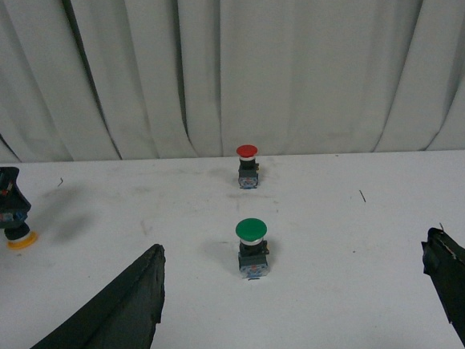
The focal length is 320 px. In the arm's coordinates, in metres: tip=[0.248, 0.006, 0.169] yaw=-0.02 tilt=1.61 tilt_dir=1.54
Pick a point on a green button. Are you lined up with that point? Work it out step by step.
Green button: at (250, 229)
Where the gripper would land if it went straight down: below the picture
Offset right in the picture ≈ -0.021 m
Offset up in the picture ≈ 0.239 m
Picture right, in the arm's axes = (cos(yaw), sin(yaw)) = (cos(-0.02), sin(-0.02)) = (1.000, -0.020)
Picture up, in the arm's axes = (-sin(yaw), cos(yaw)) = (0.020, 1.000)
Move = offset right × picture right + offset up × picture up = -0.021 × (1.000, -0.020) + 0.239 × (0.020, 1.000) = (-0.016, 0.239) m
Target = tip + move = (0.248, 0.006) + (-0.016, 0.239) = (0.232, 0.245) m
Distance to move = √((-0.016)² + 0.239²) = 0.240 m
Lined up (within 0.02 m)? 0.240 ≥ 0.02, so no
